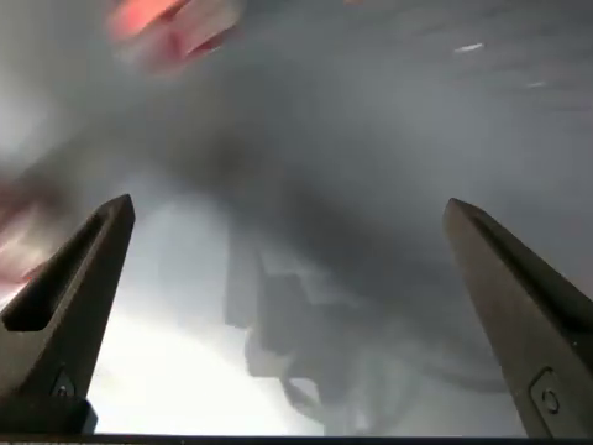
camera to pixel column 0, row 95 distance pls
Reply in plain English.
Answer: From where the picture was taken, pixel column 0, row 95 is about 9.9 in away.
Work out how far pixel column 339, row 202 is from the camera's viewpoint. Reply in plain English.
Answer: Pixel column 339, row 202 appears at a camera distance of 9.9 in.
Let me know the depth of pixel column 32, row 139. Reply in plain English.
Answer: Looking through the camera, pixel column 32, row 139 is about 9.8 in away.
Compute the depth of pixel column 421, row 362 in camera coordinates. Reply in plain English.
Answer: Seen from the camera, pixel column 421, row 362 lies at a depth of 8.8 in.
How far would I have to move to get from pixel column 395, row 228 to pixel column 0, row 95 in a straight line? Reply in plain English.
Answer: The estimated distance from pixel column 0, row 95 to pixel column 395, row 228 is 10.7 in.
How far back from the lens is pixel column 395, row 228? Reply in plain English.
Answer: The estimated depth of pixel column 395, row 228 from the camera is 9.8 in.
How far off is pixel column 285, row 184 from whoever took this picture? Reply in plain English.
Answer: Measured from the camera, pixel column 285, row 184 is 10.0 in away.
